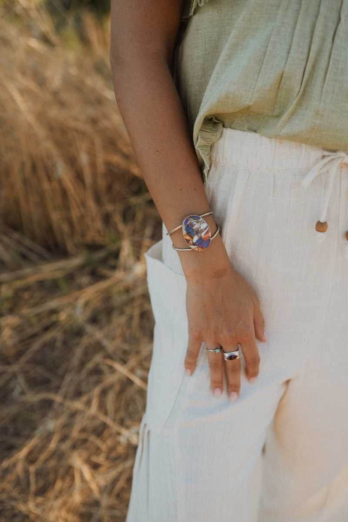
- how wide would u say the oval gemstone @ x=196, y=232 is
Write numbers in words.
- thirty millimetres
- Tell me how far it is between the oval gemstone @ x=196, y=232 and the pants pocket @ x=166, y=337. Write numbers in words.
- one hundred sixty-eight millimetres
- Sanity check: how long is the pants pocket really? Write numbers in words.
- two hundred forty-nine millimetres
